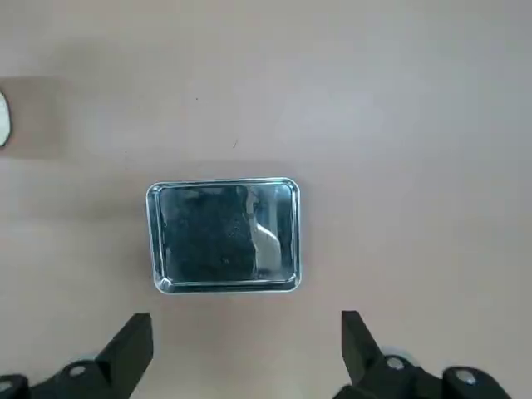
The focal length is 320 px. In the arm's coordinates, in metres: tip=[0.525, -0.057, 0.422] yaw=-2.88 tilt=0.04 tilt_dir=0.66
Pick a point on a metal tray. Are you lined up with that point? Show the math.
Metal tray: at (224, 236)
Going straight down, the gripper lands at: (272, 201)
Offset right in the picture ≈ -0.085 m
Offset up in the picture ≈ -0.064 m
Picture right, in the arm's axes = (cos(yaw), sin(yaw)) = (cos(-2.88), sin(-2.88)) = (-0.966, -0.259)
Picture up, in the arm's axes = (-sin(yaw), cos(yaw)) = (0.259, -0.966)
Move = offset right × picture right + offset up × picture up = -0.085 × (-0.966, -0.259) + (-0.064) × (0.259, -0.966) = (0.066, 0.084) m
Goal = tip + move = (0.525, -0.057) + (0.066, 0.084) = (0.591, 0.027) m
Length of the move = √(0.066² + 0.084²) = 0.107 m
Lined up (within 0.02 m)? 0.107 ≥ 0.02, so no
